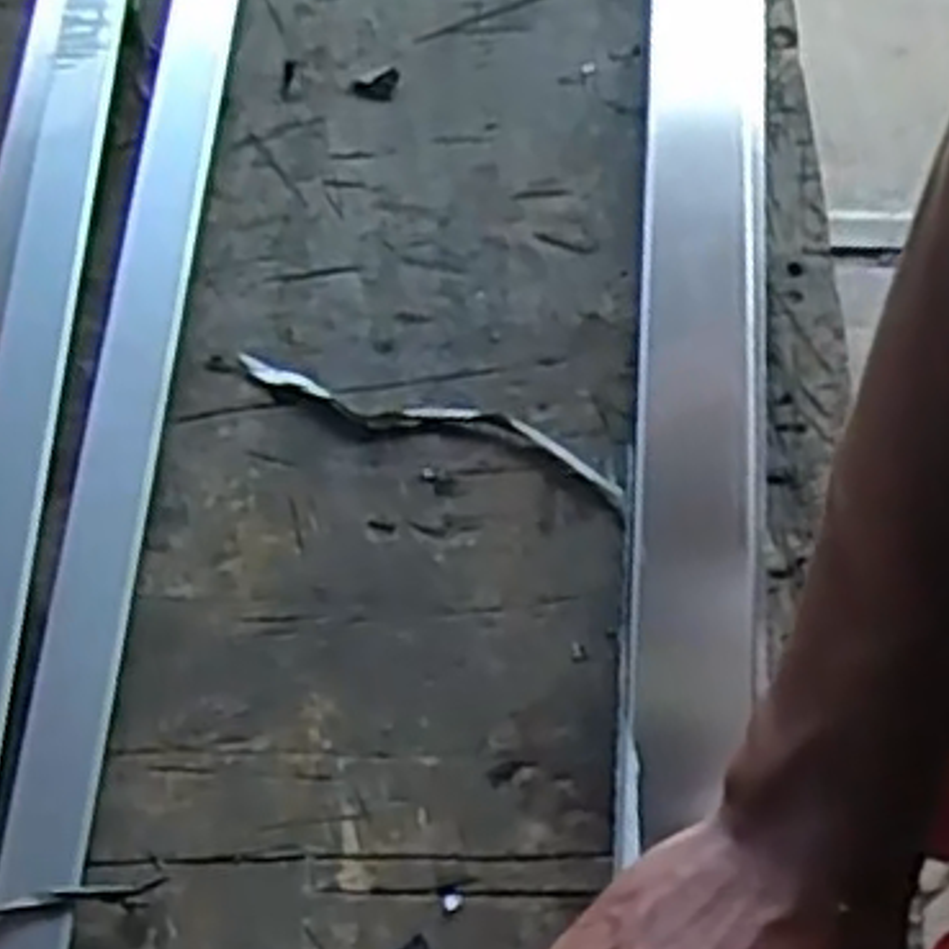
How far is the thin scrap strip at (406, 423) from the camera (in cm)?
55.8
